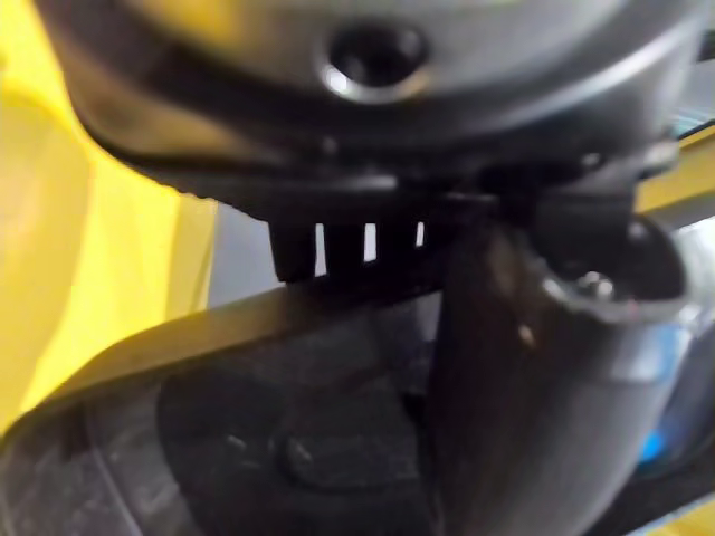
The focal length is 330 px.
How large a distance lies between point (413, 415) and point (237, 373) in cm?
4.2

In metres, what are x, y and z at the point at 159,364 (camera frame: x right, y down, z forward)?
(-0.048, 0.018, 0.076)

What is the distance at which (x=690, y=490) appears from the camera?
12.2 cm

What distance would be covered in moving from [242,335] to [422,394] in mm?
44

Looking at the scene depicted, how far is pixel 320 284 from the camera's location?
0.089m

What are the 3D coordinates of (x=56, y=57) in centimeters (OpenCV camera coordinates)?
(-4.7, -3.4, 4.8)

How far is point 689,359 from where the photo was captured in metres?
0.109

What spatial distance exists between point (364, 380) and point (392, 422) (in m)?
0.012

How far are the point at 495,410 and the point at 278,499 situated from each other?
0.055m

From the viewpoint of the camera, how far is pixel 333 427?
78 millimetres

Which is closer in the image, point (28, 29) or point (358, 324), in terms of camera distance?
point (358, 324)

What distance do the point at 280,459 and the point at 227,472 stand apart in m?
0.012

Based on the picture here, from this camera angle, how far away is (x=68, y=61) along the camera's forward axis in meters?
0.047

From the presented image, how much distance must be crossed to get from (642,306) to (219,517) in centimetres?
9.2

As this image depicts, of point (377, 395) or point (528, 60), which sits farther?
point (377, 395)

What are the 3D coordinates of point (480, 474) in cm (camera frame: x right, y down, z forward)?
(2.0, 3.4, 6.1)

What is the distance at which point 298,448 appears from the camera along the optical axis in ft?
0.254

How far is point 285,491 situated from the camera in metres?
0.078

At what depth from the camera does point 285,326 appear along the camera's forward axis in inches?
3.05

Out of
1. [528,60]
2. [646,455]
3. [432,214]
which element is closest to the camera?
[528,60]

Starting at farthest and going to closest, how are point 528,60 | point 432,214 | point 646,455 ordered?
point 646,455, point 432,214, point 528,60

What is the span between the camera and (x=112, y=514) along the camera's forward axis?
2.84 inches

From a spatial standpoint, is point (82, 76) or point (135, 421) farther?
point (135, 421)
